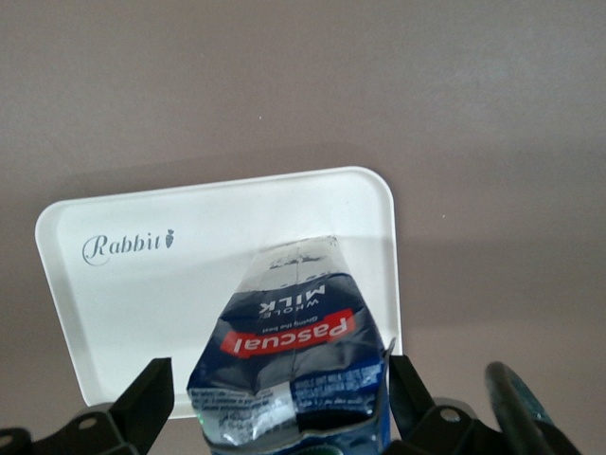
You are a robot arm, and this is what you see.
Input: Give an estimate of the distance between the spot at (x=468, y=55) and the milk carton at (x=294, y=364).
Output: distance from the spot at (x=468, y=55) to the milk carton at (x=294, y=364) is roughly 26.9 cm
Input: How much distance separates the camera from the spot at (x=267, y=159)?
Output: In this image, the depth of the spot at (x=267, y=159) is roughly 30.4 cm.
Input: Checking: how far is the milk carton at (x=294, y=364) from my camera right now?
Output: The distance from the camera to the milk carton at (x=294, y=364) is 13.2 cm.
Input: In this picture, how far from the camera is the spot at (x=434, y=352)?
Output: The distance between the lens and the spot at (x=434, y=352) is 34.3 cm.
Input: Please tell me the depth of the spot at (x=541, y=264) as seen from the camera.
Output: In camera coordinates, the spot at (x=541, y=264) has a depth of 32.0 cm.
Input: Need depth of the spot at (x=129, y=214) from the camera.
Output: Along the camera's viewing axis, the spot at (x=129, y=214) is 31.5 cm out.
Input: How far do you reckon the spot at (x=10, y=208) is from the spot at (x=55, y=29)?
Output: Measured point to point, the spot at (x=10, y=208) and the spot at (x=55, y=29) are 15.5 cm apart.
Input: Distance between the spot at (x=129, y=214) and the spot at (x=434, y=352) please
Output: The distance separating the spot at (x=129, y=214) and the spot at (x=434, y=352) is roughly 30.3 cm.
